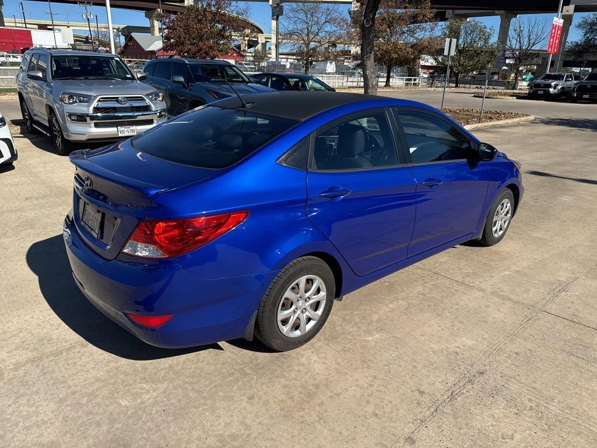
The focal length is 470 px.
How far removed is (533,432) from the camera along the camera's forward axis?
8.23 feet

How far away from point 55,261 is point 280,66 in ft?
99.9

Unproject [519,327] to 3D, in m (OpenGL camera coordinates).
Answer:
(1.65, -0.77, -3.49)

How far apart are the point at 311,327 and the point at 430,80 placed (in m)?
46.9

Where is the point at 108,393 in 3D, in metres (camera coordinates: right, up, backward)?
(-1.10, -0.98, -2.71)

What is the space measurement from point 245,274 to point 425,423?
128 centimetres

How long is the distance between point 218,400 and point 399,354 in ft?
4.03

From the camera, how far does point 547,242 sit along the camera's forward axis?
17.3 feet

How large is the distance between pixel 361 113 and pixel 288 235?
1225 mm

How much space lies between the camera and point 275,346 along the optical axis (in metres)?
2.99

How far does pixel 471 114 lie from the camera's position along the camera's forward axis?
17891mm

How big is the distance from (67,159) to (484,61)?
44418 mm

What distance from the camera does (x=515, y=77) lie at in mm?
44469

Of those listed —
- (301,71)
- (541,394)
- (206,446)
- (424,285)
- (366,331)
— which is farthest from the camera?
(301,71)

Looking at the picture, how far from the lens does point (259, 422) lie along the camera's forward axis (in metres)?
2.53

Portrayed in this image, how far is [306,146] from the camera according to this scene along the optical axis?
3.03 metres

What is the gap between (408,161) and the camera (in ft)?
12.0

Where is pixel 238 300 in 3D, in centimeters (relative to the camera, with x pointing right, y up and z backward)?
(-34, -44, -267)

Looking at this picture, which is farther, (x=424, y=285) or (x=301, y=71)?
(x=301, y=71)

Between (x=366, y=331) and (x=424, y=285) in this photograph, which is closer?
(x=366, y=331)

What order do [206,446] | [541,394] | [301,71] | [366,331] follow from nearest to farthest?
[206,446] → [541,394] → [366,331] → [301,71]

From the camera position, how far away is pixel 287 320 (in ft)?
9.83
